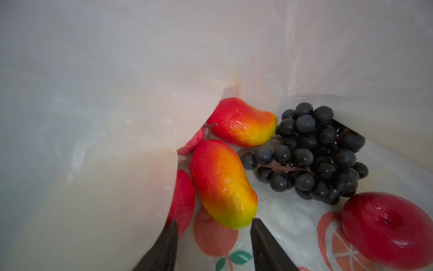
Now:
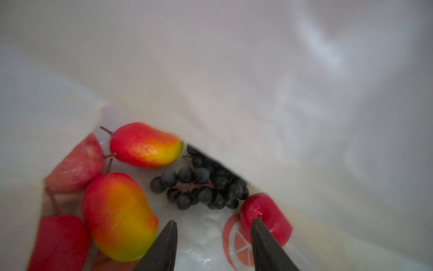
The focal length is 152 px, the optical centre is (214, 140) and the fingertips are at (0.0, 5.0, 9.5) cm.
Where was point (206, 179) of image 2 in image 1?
[309, 162]
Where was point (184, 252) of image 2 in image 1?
[276, 237]
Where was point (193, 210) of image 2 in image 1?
[283, 196]
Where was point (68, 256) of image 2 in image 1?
[182, 205]
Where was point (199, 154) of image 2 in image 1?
[294, 134]
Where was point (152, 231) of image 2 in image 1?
[255, 205]
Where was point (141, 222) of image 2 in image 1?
[246, 193]
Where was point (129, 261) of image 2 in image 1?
[234, 229]
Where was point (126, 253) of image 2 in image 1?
[234, 220]
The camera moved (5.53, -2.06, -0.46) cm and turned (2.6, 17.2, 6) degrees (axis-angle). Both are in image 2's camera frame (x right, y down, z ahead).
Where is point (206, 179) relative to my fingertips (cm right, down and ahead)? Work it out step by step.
Same point in image 1: (309, 162)
Lens distortion: small
Without the rotation = (309, 162) rotated by (-2.6, -17.2, -6) degrees = (256, 159)
Shift in x = 256 − 206 = 50 px
Pixels from centre = 256 − 214 = 42 px
Depth = (focal length × move right − pixels from centre × move ahead) ÷ shift = (152 × 5.53 − 42 × (-0.46)) ÷ 50 = (840.56 − (-19.32)) ÷ 50 = 859.88 ÷ 50 = 17.2 cm
Right of the camera ≈ -0.9 cm
Down from the camera ≈ 4.1 cm
From the fingertips = (right, down, depth) − fingertips = (-0.9, 4.1, 17.2) − (0.0, 5.0, 9.5) = (-0.9, -0.9, 7.7) cm
Would closing now pinch that exact spot? no
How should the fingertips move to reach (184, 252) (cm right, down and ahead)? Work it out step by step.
Same point in image 1: (276, 237)
Lens distortion: small
Without the rotation = (276, 237) rotated by (-2.6, -17.2, -6) degrees = (238, 234)
Shift in x = 238 − 184 = 54 px
Pixels from centre = 238 − 214 = 24 px
Depth = (focal length × move right − pixels from centre × move ahead) ÷ shift = (152 × 5.53 − 24 × (-0.46)) ÷ 54 = (840.56 − (-11.04)) ÷ 54 = 851.6 ÷ 54 = 15.8 cm
Right of the camera ≈ -3.1 cm
Down from the camera ≈ 10.9 cm
From the fingertips = (right, down, depth) − fingertips = (-3.1, 10.9, 15.8) − (0.0, 5.0, 9.5) = (-3.1, 5.9, 6.3) cm
Would closing now pinch that exact spot? no
